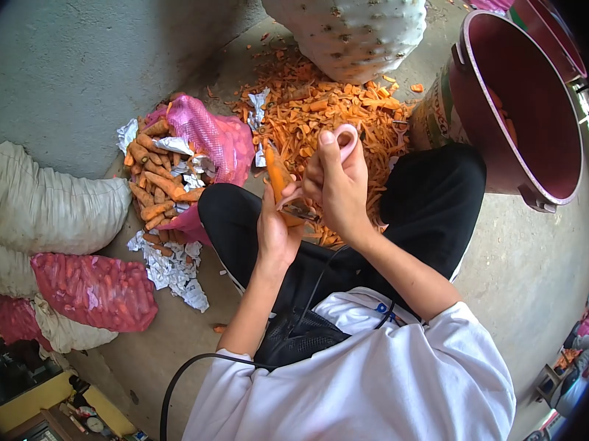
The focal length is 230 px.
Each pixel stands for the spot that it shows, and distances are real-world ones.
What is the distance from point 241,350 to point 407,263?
0.930 ft

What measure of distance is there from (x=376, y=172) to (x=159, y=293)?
109.9 cm

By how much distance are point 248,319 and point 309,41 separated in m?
0.74

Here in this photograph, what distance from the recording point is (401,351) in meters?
0.22

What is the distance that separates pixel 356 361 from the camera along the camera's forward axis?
24.4 centimetres

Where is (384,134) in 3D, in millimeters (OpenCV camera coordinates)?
(311, -291, 691)

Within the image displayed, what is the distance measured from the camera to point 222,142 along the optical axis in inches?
22.90

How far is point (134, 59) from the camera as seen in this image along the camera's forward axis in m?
0.56

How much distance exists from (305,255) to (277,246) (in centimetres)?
11.9

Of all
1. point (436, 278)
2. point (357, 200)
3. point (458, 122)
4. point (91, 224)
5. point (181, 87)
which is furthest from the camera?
point (181, 87)

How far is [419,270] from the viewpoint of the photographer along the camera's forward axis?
26.4 centimetres

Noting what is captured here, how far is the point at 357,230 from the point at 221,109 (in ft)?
2.75

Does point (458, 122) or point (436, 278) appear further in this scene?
point (458, 122)

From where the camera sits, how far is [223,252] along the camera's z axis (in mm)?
424

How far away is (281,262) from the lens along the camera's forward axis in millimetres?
319

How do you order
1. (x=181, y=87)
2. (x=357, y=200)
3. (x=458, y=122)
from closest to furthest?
(x=357, y=200) → (x=458, y=122) → (x=181, y=87)

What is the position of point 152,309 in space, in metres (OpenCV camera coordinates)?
(-0.667, 0.431, 0.863)

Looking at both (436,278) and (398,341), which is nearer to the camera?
(398,341)

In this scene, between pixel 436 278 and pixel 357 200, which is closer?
pixel 357 200

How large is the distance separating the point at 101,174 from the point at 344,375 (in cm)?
146.8

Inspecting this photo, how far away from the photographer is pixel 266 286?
1.043ft

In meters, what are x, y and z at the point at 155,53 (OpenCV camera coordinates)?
(-0.560, -0.703, 0.612)

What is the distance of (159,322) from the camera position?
979 millimetres
